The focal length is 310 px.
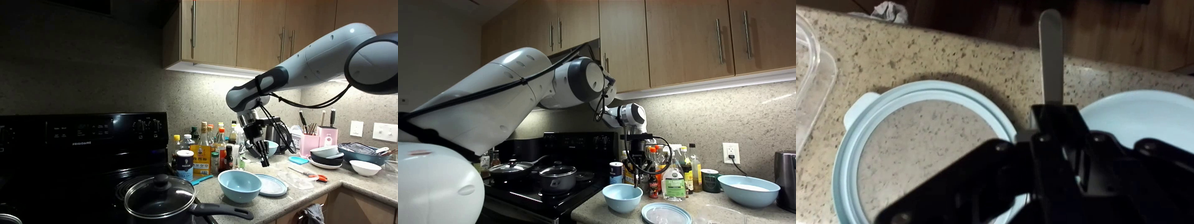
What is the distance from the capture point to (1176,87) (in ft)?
1.023

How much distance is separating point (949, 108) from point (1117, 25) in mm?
1009

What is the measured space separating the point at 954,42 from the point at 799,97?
0.569ft

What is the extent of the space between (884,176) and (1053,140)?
0.232m

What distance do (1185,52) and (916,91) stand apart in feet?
3.705

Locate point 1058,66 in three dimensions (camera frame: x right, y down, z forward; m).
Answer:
(0.039, -0.027, 0.185)

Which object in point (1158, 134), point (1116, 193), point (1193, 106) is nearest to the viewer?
point (1116, 193)

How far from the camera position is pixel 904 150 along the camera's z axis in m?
0.312

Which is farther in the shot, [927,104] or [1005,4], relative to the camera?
[1005,4]

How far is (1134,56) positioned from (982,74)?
974 millimetres

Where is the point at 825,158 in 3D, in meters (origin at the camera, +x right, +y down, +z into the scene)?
(-0.174, 0.047, 0.321)

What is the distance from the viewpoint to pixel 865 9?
3.078 feet

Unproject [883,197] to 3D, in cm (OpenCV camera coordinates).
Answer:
(-11.0, 8.3, 30.8)

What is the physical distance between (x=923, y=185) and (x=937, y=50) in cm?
24.5

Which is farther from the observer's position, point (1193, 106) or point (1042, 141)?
point (1193, 106)

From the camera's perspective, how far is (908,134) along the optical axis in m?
0.313

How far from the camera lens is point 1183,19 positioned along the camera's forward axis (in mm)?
1113

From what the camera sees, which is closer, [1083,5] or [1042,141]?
[1042,141]

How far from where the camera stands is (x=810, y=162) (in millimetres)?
322

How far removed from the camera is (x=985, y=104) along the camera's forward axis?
30.8 cm

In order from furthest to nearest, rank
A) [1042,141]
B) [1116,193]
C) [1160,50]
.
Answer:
[1160,50], [1042,141], [1116,193]

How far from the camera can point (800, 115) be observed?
0.326 meters

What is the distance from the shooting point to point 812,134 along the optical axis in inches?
12.76
